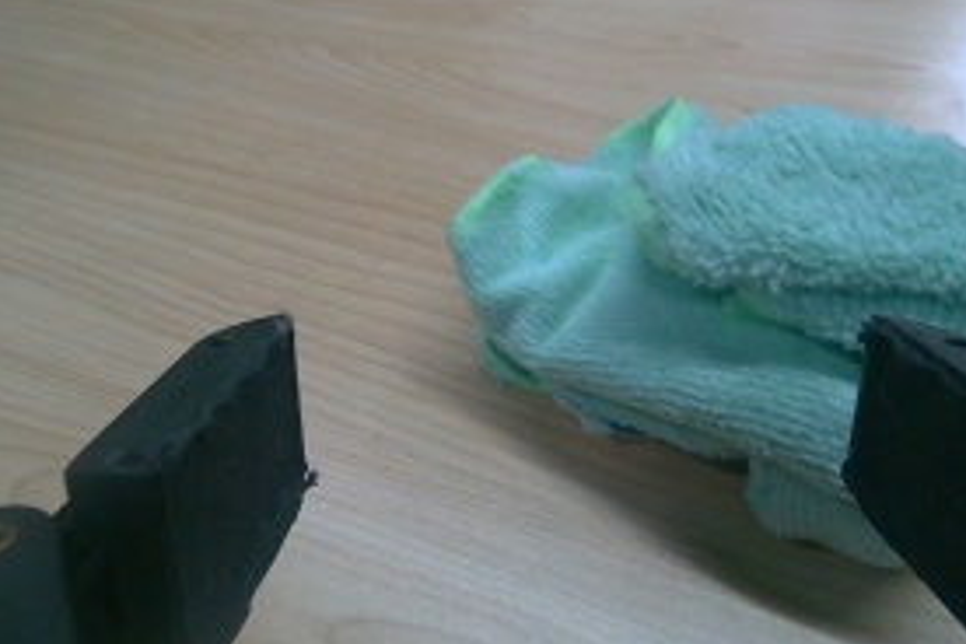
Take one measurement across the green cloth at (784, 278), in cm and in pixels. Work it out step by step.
Actual span ≈ 8.3 cm
Edges: (689, 451), (872, 120)
Span in pixels = √((872 - 689)² + (451 - 120)²) = 378 px
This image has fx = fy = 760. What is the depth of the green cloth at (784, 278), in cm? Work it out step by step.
Distance = focal length × actual span / span in pixels = 760 × 8.3 / 378 = 16.7 cm
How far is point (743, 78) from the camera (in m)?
0.305
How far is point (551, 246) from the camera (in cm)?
19.8
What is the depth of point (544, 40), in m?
0.349
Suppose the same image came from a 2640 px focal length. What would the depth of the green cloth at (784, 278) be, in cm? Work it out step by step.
Distance = focal length × actual span / span in pixels = 2640 × 8.3 / 378 = 58.0 cm
